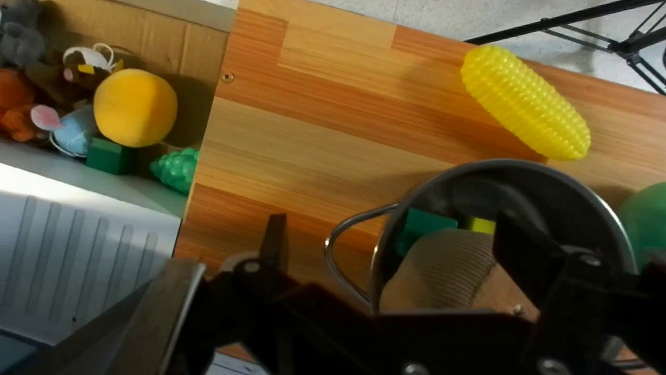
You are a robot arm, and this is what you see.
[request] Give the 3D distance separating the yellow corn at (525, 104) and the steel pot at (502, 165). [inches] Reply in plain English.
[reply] The 3D distance between the yellow corn at (525, 104) and the steel pot at (502, 165) comes to 1.7in.
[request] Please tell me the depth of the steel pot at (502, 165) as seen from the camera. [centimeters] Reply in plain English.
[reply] The estimated depth of the steel pot at (502, 165) from the camera is 20.4cm.
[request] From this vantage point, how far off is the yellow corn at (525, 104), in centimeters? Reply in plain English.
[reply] The depth of the yellow corn at (525, 104) is 21.9cm.
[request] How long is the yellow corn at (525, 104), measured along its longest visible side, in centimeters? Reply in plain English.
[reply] In the real world, the longest dimension of the yellow corn at (525, 104) is about 9.3cm.
